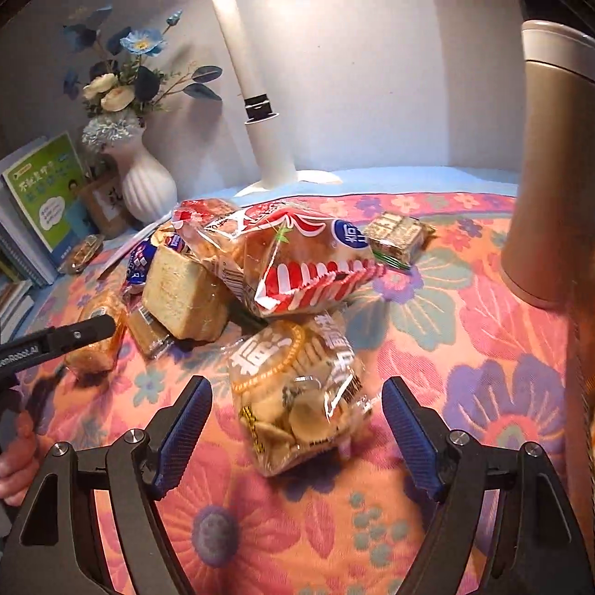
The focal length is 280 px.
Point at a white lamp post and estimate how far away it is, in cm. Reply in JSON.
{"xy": [273, 158], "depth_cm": 32.9}
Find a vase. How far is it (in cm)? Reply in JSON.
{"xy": [147, 182], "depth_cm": 37.0}
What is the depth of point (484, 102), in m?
0.252
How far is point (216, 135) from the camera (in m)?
0.382
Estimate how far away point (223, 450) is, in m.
0.146
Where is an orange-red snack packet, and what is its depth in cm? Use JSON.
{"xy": [284, 256], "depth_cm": 12.2}
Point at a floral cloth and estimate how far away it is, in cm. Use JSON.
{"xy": [342, 523], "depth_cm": 10.5}
